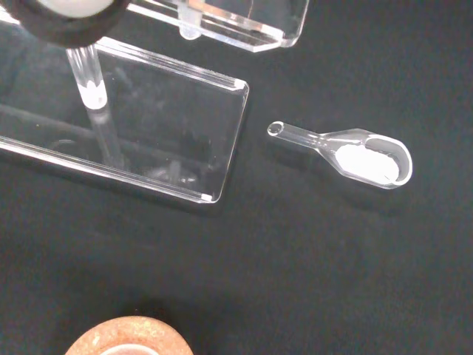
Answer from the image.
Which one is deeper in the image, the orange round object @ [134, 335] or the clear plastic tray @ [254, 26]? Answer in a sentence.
That would be the orange round object.

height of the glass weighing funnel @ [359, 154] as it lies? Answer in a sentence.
It stands 0.023 meters high.

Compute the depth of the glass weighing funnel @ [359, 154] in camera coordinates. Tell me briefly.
0.322 meters or so.

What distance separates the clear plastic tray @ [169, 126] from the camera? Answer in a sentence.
It's 0.312 meters away.

